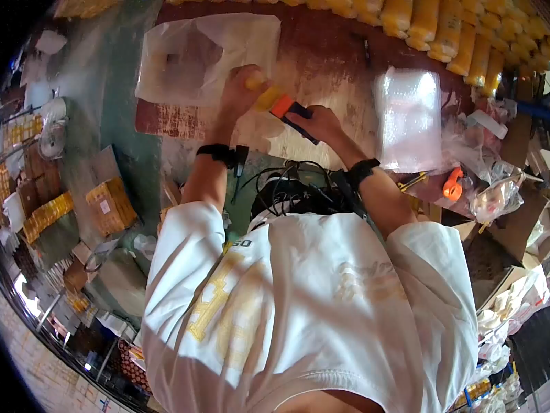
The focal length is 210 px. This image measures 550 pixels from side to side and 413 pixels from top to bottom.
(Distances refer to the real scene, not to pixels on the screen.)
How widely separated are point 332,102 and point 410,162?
325 millimetres

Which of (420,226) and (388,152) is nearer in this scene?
(420,226)

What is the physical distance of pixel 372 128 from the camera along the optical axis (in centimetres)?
63.2

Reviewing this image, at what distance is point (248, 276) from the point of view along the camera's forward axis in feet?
0.908

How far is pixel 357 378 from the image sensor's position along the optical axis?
5.11 inches

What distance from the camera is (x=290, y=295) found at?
0.234 meters

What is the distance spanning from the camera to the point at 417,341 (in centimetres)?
15.5

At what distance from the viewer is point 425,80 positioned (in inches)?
17.52

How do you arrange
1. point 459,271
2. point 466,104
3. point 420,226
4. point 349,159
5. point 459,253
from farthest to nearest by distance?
point 466,104
point 349,159
point 420,226
point 459,253
point 459,271

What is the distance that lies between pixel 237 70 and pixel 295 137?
0.331 metres

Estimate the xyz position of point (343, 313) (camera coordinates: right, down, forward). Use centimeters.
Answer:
(7.2, 11.7, 20.0)

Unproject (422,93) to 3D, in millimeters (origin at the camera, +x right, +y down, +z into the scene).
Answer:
(442, -360, 467)

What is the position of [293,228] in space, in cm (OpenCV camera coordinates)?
(3.4, 4.0, 38.7)

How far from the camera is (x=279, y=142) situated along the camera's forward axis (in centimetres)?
70.9

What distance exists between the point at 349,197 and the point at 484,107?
0.766m

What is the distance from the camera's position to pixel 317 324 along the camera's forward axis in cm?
19.3

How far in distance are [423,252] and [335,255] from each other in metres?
0.158

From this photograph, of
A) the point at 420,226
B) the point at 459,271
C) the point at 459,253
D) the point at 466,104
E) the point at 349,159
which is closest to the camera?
the point at 459,271

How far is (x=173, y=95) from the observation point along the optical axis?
59.1 centimetres

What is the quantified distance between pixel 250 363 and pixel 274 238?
0.815 ft

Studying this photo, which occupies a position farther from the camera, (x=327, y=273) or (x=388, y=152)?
(x=388, y=152)

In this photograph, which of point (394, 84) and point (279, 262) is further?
point (394, 84)

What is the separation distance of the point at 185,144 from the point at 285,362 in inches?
61.77
